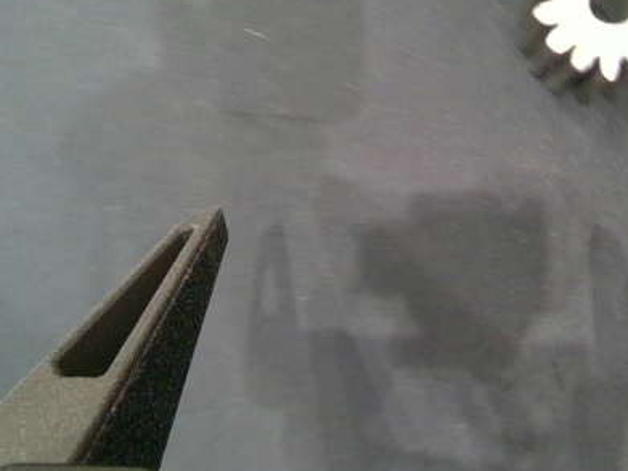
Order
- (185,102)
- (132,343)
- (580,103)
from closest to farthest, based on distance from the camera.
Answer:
(132,343) < (580,103) < (185,102)

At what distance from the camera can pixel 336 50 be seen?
17.0 cm

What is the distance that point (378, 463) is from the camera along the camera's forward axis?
0.171 m

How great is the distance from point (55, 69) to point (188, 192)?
0.061 metres

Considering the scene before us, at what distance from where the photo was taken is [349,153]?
0.559 feet

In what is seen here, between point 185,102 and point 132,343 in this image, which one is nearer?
point 132,343

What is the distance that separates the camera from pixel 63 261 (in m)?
0.188

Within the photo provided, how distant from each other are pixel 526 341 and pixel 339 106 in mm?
98

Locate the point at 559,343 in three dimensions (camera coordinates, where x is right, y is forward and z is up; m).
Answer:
(0.080, 0.160, -0.035)

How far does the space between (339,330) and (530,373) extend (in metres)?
0.064

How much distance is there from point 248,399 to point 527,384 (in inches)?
3.66

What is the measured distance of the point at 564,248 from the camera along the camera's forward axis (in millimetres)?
159

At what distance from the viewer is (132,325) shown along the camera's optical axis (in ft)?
0.320

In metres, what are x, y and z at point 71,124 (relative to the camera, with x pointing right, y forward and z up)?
(-0.080, 0.186, 0.037)

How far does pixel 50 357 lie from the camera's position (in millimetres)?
85

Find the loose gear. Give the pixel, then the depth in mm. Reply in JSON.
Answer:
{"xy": [615, 12], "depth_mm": 139}

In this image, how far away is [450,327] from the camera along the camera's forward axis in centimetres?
16.6

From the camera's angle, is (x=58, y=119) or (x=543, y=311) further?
(x=58, y=119)
